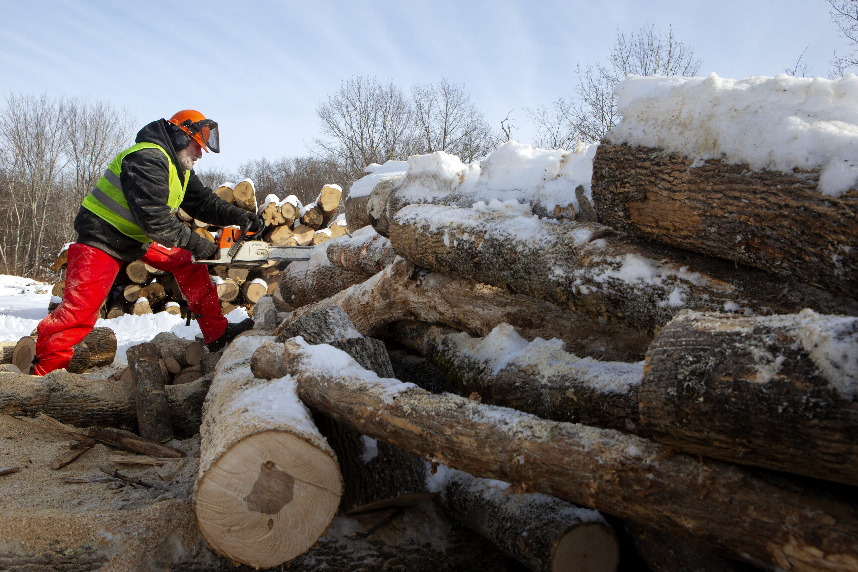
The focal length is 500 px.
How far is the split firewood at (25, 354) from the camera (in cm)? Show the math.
Edges: (34, 337), (22, 372)
Actual size ≈ 30.9 cm
Apparent size = √((34 - 22)² + (372 - 337)²) = 37 px
Distance = focal length · actual size / apparent size = 500 · 30.9 / 37 = 417.6 cm
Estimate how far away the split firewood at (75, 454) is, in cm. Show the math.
Edges: (51, 468), (92, 438)
Actual size ≈ 27.4 cm
Apparent size = √((92 - 51)² + (468 - 438)²) = 51 px
Distance = focal length · actual size / apparent size = 500 · 27.4 / 51 = 268.6 cm
